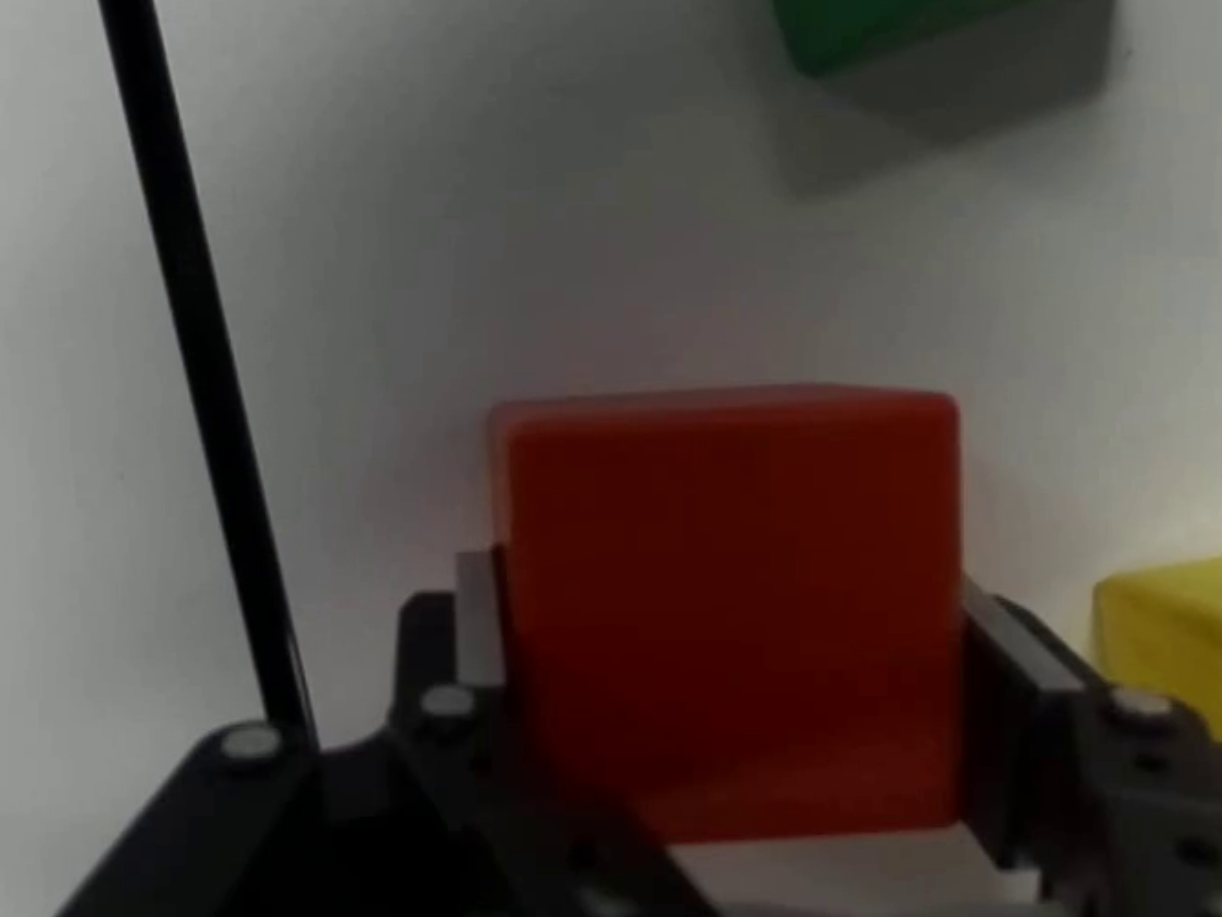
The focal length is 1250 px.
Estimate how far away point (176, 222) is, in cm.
18.2
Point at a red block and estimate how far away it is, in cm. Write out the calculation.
Pixel: (725, 522)
Edge pixels: (508, 627), (959, 602)
Apparent span = √((959 − 508)² + (627 − 602)²) = 452 px
Real span ≈ 5.1 cm
Distance from the camera = focal length × real span ÷ apparent span = 1250 × 5.1 ÷ 452 = 14.1 cm
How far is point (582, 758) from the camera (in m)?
0.14
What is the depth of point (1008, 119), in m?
0.18
